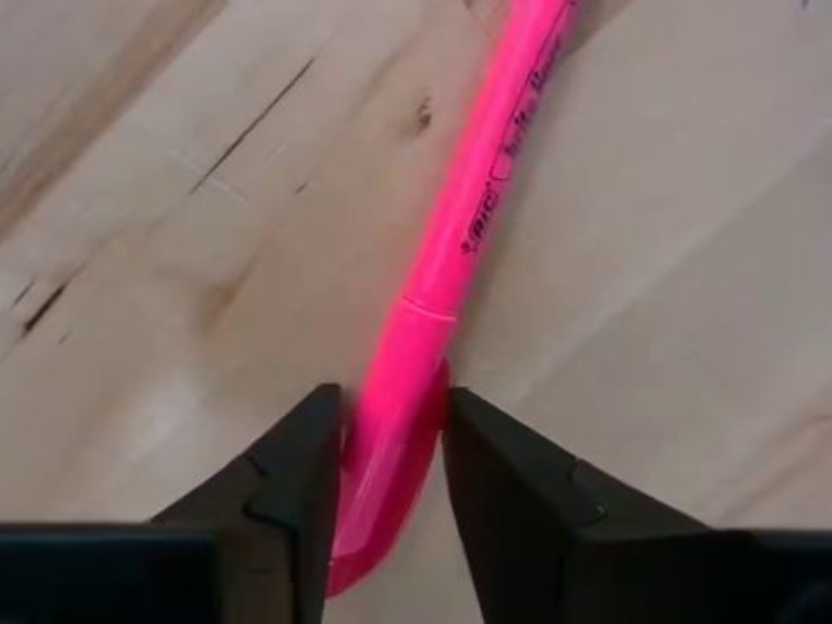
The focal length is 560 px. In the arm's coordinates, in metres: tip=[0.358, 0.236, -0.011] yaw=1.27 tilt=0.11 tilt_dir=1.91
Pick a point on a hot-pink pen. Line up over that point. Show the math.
Hot-pink pen: pixel (484, 191)
Going straight down, the gripper lands at: (400, 415)
Gap right in the picture ≈ 0.009 m
Gap up in the picture ≈ 0.044 m
Picture right, in the arm's axes = (cos(yaw), sin(yaw)) = (cos(1.27), sin(1.27)) = (0.296, 0.955)
Picture up, in the arm's axes = (-sin(yaw), cos(yaw)) = (-0.955, 0.296)
Move = gap right · picture right + gap up · picture up = 0.009 · (0.296, 0.955) + 0.044 · (-0.955, 0.296) = (-0.039, 0.022) m
Goal = tip + move = (0.358, 0.236) + (-0.039, 0.022) = (0.319, 0.258) m
Distance to move = √((-0.039)² + 0.022²) = 0.045 m
Lined up before moving (within 0.02 m)? 0.045 ≥ 0.02, so no
